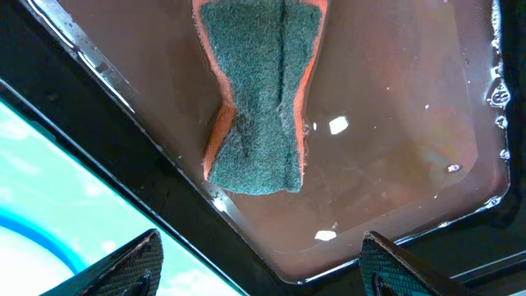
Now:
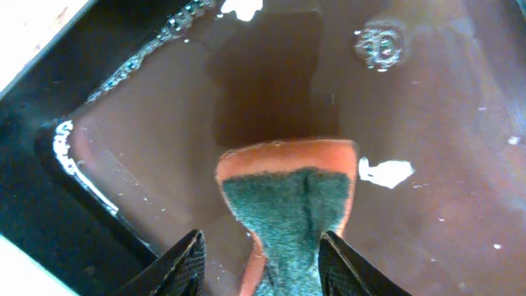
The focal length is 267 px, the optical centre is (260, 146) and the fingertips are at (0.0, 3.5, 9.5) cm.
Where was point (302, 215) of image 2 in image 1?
[276, 45]
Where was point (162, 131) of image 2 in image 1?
out of view
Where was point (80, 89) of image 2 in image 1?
out of view
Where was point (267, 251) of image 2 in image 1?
[237, 97]
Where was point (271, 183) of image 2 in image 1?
[250, 1]
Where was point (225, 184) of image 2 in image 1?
[203, 6]
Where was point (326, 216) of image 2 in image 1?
[297, 51]
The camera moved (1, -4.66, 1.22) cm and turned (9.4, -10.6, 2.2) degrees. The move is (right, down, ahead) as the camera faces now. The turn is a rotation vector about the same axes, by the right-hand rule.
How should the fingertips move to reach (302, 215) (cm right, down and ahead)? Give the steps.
Same point in image 1: (276, 45)
Lens distortion: small
Corrected for the turn = (276, 45) rotated by (-9.4, 10.6, -2.2) degrees = (322, 89)
Disparity in y = 89 - 215 = -126 px
Pixels from centre = 89 - 146 = -57 px
Depth = (focal length * move down - pixels from centre * move ahead) / disparity = (267 * (-4.66) - (-57) * 1.22) / (-126) = (-1244.22 - (-69.54)) / (-126) = -1174.68 / (-126) = 9.3 cm
Right of the camera = (x - centre x) * depth / focal length = (302 - 260) * 9.3 / 267 = 1.5 cm
Down from the camera = (y - centre y) * depth / focal length = (215 - 146) * 9.3 / 267 = 2.4 cm
From the fingertips = (right, down, depth) - fingertips = (1.5, 2.4, 9.3) - (0.0, 3.5, 9.5) = (1.5, -1.1, -0.2) cm
Is that point where the fingertips would close? maybe
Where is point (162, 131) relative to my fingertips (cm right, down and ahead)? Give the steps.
Same point in image 1: out of view, so can't triangulate
Estimated depth ≈ 11.3 cm
Right of the camera = (x - centre x) * depth / focal length = (162 - 260) * 11.3 / 267 = -4.1 cm
Down from the camera = (y - centre y) * depth / focal length = (131 - 146) * 11.3 / 267 = -0.6 cm
From the fingertips = (right, down, depth) - fingertips = (-4.1, -0.6, 11.3) - (0.0, 3.5, 9.5) = (-4.1, -4.1, 1.8) cm
Is that point where the fingertips would close? no
